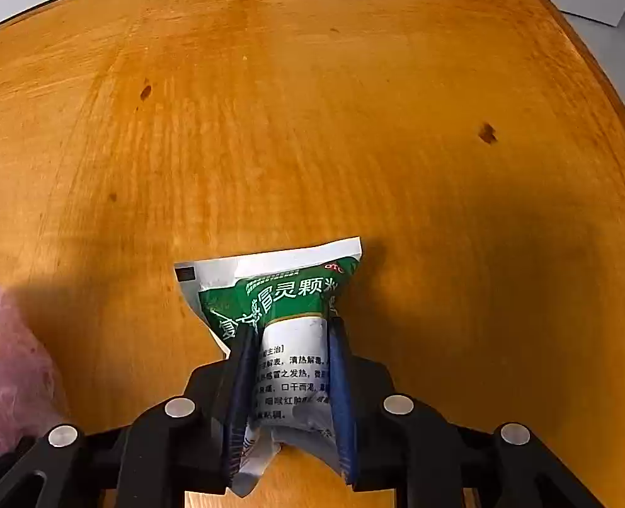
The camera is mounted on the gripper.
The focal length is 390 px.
### Camera-to-point <615, 191> range?
16.6 cm

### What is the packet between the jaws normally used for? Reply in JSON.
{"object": "packet of cold remedy granules", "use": "relieving cold symptoms"}

### Find the depth of point <253, 112>.
18.8 cm

### the depth at point <605, 115>?
18.8 cm

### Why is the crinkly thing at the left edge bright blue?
The crinkly thing at the left edge is pink, not blue.

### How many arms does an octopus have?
An octopus has eight arms.

### Which one's nearer, the green-and-white sachet at <284, 311> or point <566, 230>?
The green-and-white sachet at <284, 311>

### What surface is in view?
It is a shiny, orange-brown wooden surface with a few dark knots.

